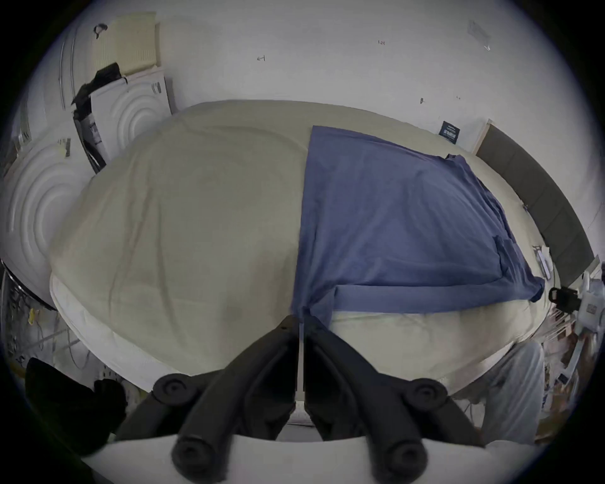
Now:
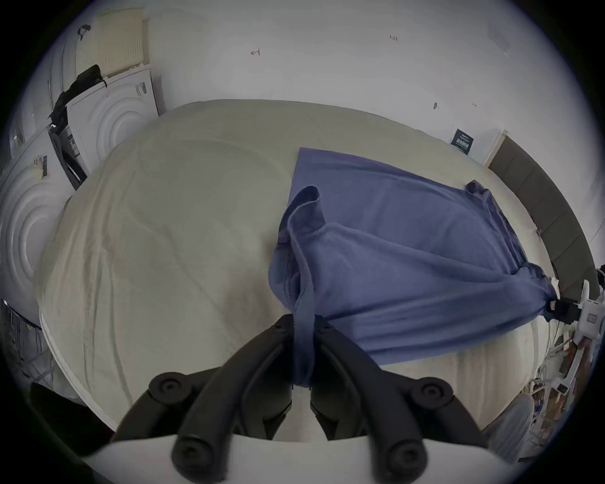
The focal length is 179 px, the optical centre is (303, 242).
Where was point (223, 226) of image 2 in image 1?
[261, 169]
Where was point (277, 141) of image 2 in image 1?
[290, 126]
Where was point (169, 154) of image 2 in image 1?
[199, 135]
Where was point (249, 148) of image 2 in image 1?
[269, 130]
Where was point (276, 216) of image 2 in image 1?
[298, 164]
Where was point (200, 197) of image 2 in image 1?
[238, 156]
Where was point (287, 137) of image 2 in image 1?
[297, 124]
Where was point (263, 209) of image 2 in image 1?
[288, 161]
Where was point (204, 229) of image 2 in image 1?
[246, 171]
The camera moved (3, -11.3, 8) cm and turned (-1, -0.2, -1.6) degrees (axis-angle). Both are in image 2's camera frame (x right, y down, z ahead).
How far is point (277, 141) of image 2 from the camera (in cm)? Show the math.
In image 1: (290, 126)
Lens distortion: too large to triangulate
Depth by eye ≈ 34.2 cm
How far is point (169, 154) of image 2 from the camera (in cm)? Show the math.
In image 1: (199, 135)
Lens distortion: too large to triangulate
Depth by eye ≈ 30.4 cm
